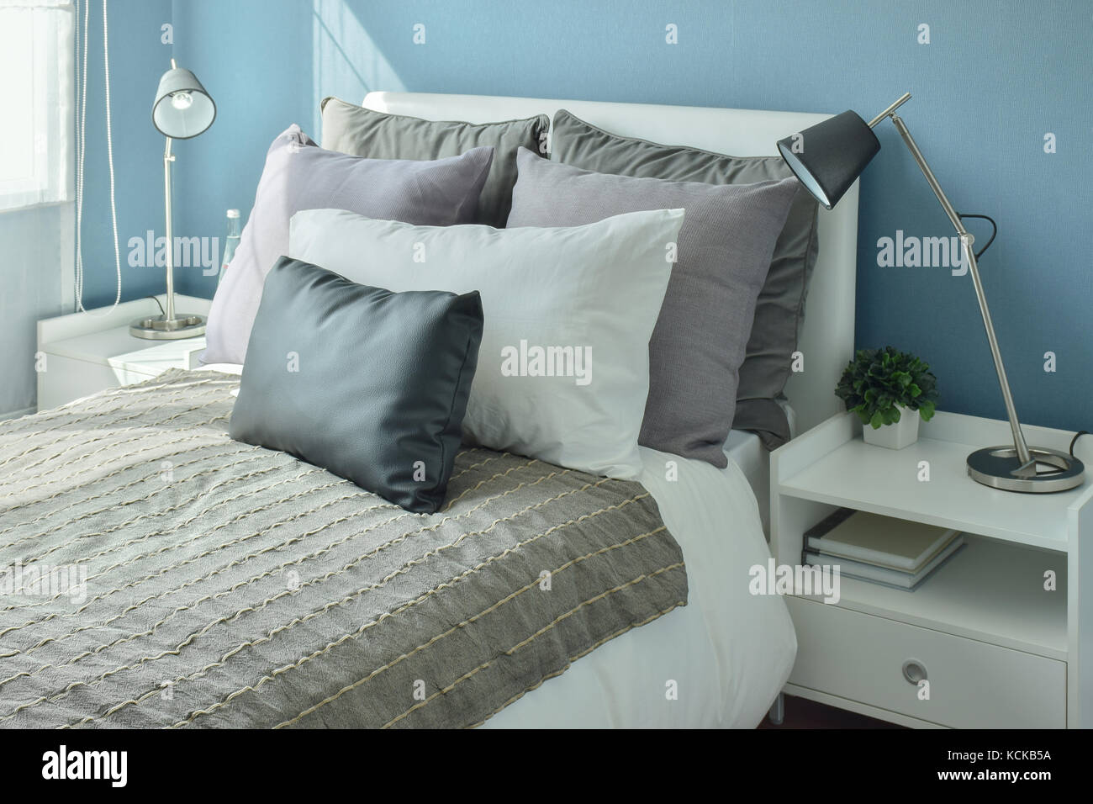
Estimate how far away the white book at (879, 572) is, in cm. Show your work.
Opposite edges: (804, 557), (964, 543)
Physical size ≈ 27.8 cm
Size in the image = sqrt((964 - 804)^2 + (557 - 543)^2) = 161 px
Focal length ≈ 1140 px
Distance from the camera = focal length * physical size / size in the image = 1140 * 27.8 / 161 = 196.8 cm
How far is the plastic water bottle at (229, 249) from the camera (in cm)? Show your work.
Opposite edges: (229, 209), (220, 281)
Physical size ≈ 18.8 cm
Size in the image = sqrt((229 - 220)^2 + (281 - 209)^2) = 73 px
Distance from the camera = focal length * physical size / size in the image = 1140 * 18.8 / 73 = 293.6 cm
